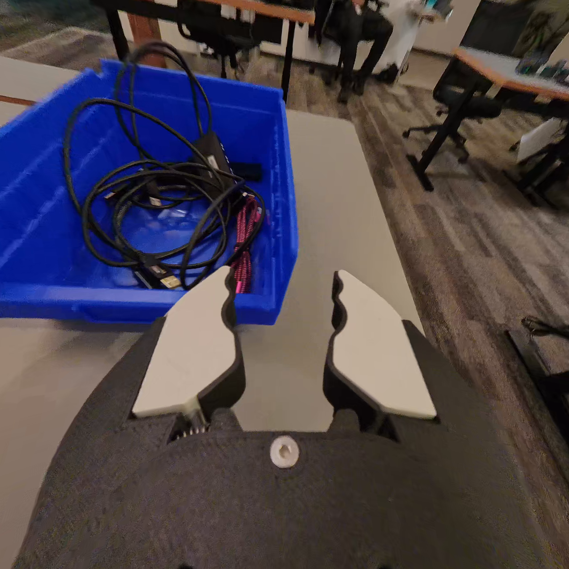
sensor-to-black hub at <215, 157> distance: 29 cm
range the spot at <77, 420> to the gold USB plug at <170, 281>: 16 cm
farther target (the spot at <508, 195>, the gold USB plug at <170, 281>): the spot at <508, 195>
